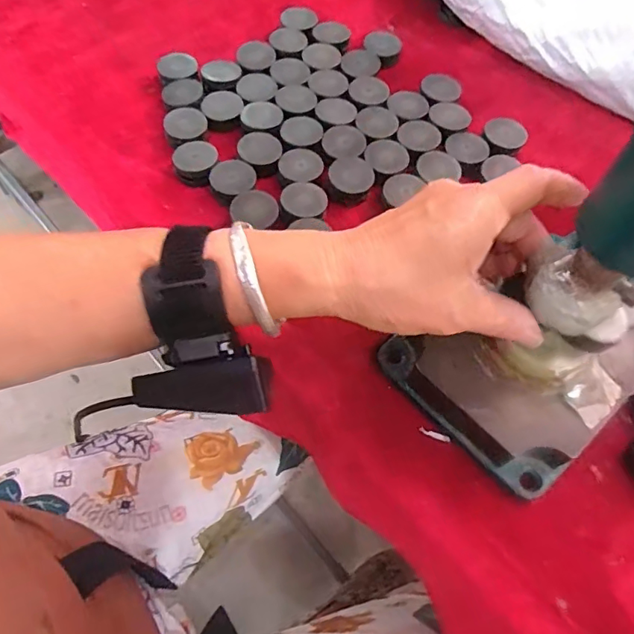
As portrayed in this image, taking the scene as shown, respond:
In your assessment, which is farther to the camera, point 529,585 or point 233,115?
point 233,115

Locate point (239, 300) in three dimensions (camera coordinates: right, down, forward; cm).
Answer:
(-3.9, -0.8, 24.9)

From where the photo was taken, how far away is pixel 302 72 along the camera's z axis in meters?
0.429

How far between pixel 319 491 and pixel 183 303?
32.53 inches

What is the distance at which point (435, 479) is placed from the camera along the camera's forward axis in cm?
28.0

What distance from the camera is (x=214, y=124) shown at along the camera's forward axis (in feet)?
1.297

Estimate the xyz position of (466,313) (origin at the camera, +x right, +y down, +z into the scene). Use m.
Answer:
(0.070, -0.001, 0.241)

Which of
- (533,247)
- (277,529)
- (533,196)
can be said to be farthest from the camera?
(277,529)

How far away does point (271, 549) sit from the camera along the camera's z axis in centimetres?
95.4

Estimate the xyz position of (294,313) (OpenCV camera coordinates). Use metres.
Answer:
(-0.011, -0.001, 0.249)

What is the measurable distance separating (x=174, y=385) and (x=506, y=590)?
0.647 feet

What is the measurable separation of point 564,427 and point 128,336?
228 mm

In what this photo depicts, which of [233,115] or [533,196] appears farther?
[233,115]

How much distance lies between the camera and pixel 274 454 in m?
0.438

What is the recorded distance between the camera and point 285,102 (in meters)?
0.407

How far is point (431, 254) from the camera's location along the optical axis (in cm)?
22.6

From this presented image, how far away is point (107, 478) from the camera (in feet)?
1.281

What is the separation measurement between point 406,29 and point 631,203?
0.404 meters

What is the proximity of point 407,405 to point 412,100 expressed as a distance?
257 millimetres

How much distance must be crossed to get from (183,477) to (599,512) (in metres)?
0.293

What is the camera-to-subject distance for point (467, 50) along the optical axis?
19.51 inches

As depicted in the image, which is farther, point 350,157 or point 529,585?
point 350,157

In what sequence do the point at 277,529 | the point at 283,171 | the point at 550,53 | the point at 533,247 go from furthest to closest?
the point at 277,529 → the point at 550,53 → the point at 283,171 → the point at 533,247
